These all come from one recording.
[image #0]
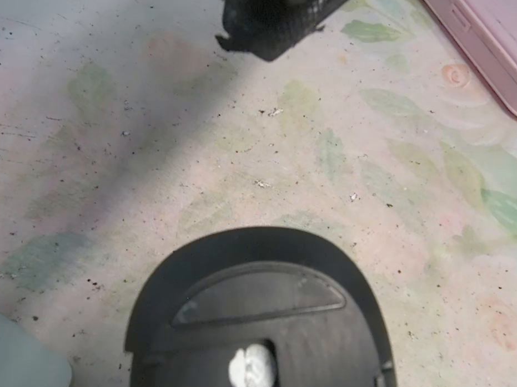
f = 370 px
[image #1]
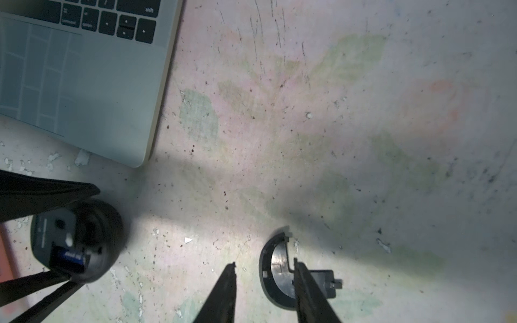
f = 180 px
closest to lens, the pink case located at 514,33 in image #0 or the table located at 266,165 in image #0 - the table
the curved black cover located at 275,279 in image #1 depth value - 14 cm
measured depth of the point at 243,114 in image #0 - 25 cm
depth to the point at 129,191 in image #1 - 17 cm
